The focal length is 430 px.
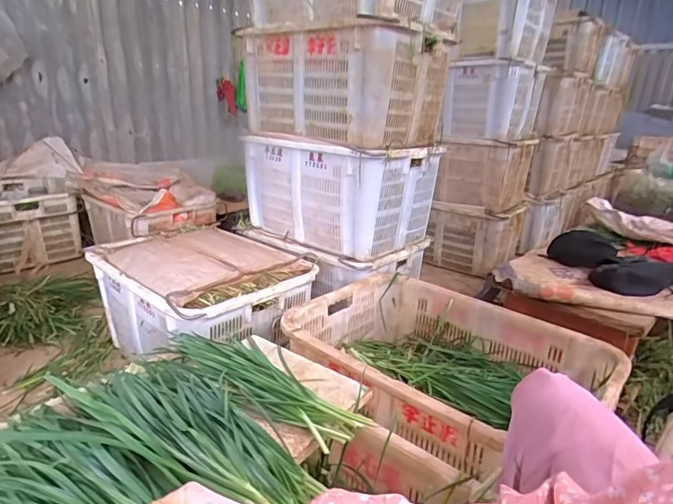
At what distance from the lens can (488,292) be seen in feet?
4.628

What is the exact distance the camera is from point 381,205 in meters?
1.414

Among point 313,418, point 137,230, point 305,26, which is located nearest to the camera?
point 313,418

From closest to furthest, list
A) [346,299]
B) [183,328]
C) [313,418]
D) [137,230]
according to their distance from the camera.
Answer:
1. [313,418]
2. [183,328]
3. [346,299]
4. [137,230]

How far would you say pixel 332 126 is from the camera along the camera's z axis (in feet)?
4.703

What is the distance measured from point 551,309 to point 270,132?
112.5cm

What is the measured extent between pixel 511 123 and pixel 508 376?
2010 millimetres

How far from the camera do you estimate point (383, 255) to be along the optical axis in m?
1.506

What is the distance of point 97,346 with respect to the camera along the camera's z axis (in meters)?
1.625

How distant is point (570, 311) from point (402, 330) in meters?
0.488

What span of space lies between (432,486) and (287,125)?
1281 mm

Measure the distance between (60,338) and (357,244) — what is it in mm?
1254

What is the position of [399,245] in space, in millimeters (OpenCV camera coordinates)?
(239, -25, 1619)

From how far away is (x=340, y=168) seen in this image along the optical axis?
4.569 ft

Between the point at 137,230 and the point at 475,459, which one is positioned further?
the point at 137,230

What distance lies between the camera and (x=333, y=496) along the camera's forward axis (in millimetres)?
317

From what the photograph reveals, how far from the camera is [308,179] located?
4.975ft

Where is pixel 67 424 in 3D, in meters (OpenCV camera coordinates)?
(-0.372, 0.239, 0.595)

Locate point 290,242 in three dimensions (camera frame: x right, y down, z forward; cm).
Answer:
(-17.9, -3.5, 167.3)

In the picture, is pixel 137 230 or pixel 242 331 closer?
pixel 242 331

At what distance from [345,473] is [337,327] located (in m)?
0.549

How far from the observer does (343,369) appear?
2.915 feet

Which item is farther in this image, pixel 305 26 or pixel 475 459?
pixel 305 26
